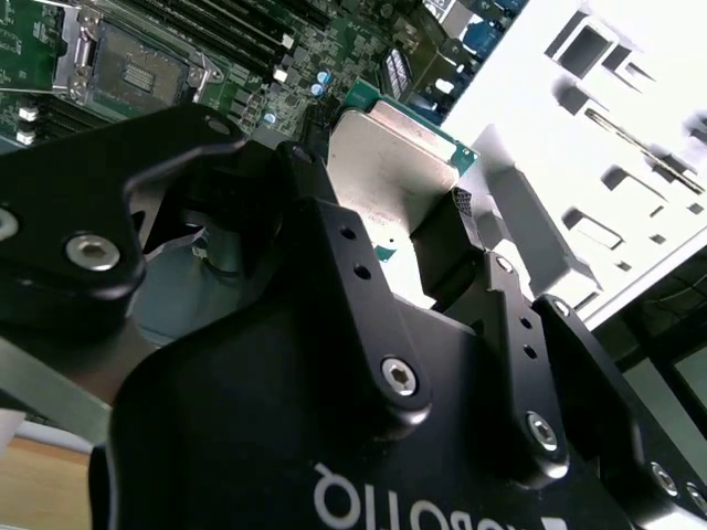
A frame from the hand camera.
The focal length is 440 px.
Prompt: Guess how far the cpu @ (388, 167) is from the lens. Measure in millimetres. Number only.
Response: 145

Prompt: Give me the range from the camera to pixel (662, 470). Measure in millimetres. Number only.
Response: 90

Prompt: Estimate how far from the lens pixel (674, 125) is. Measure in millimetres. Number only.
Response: 342

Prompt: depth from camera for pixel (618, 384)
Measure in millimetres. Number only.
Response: 106

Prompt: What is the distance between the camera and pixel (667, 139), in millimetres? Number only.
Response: 350

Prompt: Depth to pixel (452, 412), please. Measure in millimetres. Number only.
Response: 79

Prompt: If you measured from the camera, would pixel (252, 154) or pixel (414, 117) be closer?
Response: pixel (252, 154)

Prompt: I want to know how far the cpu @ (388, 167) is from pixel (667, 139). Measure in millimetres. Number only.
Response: 326

